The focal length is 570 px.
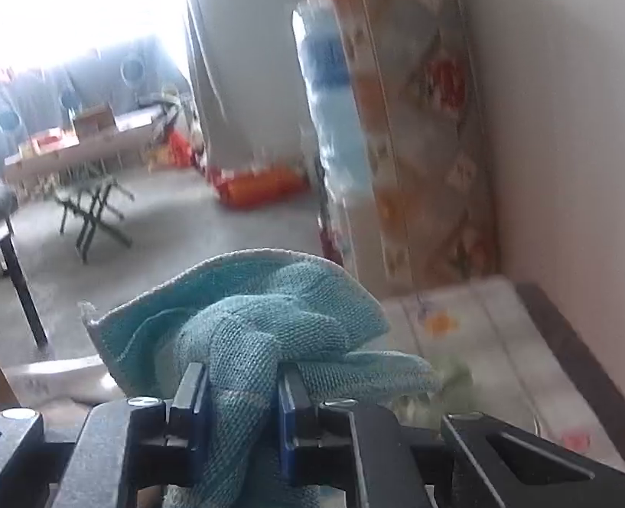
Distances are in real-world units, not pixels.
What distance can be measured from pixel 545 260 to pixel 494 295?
0.312 metres

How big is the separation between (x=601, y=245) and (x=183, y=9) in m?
2.460

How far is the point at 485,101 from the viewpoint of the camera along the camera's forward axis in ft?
2.960

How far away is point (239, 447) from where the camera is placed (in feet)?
0.364

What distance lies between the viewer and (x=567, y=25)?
1.880 feet

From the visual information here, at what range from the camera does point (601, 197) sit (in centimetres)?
60.0

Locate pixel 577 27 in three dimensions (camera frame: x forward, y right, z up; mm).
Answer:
(553, 301, 246)

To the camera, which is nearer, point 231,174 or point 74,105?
point 231,174

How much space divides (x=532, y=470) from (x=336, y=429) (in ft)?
0.114

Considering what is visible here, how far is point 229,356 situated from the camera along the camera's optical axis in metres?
0.123

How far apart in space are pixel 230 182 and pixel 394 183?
1.655 m

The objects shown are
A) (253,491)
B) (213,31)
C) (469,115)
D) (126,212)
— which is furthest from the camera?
(126,212)

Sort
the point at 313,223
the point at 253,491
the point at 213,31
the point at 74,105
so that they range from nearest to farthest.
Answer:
the point at 253,491
the point at 313,223
the point at 213,31
the point at 74,105

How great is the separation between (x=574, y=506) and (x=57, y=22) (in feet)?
13.272

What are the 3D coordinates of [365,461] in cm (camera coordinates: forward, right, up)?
(7.8, 0.8, -3.0)

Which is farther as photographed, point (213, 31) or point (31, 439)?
point (213, 31)

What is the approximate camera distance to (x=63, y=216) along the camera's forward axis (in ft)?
9.690

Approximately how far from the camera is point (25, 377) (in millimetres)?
585

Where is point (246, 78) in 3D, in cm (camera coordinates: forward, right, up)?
(260.8, -30.1, 83.0)

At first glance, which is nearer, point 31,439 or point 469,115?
point 31,439

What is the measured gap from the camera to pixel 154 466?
0.296ft

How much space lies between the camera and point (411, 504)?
67 millimetres

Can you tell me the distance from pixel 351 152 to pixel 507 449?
3.611 ft
